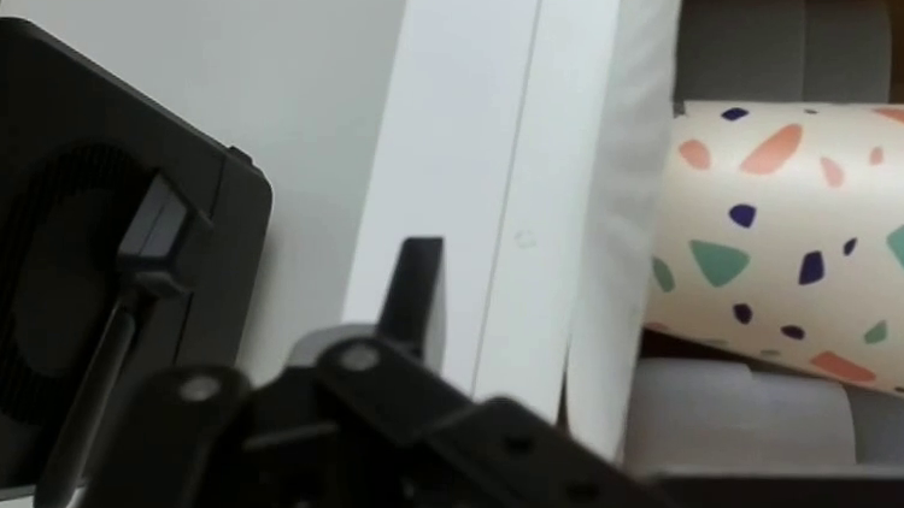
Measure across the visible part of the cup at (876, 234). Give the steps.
Physical span ≈ 6.9 cm
Edge pixels: (876, 105), (878, 389)
Apparent span = sqrt((878 - 876)^2 + (389 - 105)^2) = 284 px
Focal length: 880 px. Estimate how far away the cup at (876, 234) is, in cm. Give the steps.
Depth = focal length * physical span / apparent span = 880 * 6.9 / 284 = 21.4 cm
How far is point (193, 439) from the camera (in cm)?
9.6
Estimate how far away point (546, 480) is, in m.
0.085
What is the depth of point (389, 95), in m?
0.204
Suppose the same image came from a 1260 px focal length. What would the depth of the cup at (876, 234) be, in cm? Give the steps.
Depth = focal length * physical span / apparent span = 1260 * 6.9 / 284 = 30.6 cm
